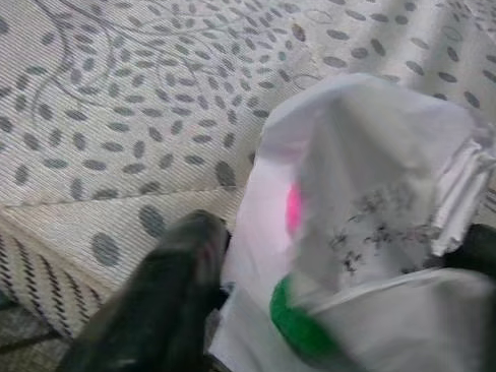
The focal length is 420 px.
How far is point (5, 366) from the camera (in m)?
0.085
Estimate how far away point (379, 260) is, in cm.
8.1
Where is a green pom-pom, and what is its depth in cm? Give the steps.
Location: (302, 331)
Endpoints: (274, 291), (321, 356)
Span in the image = √((321 − 274)² + (356 − 291)²) = 80 px
Physical span ≈ 1.6 cm
Distance from the camera = focal length × physical span ÷ span in the image = 420 × 1.6 ÷ 80 = 8.4 cm
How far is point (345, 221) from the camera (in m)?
0.086
